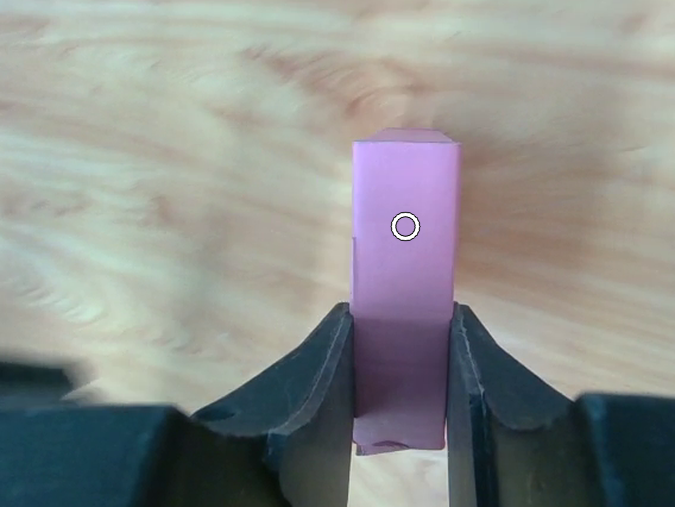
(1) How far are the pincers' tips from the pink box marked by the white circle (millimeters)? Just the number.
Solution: 37
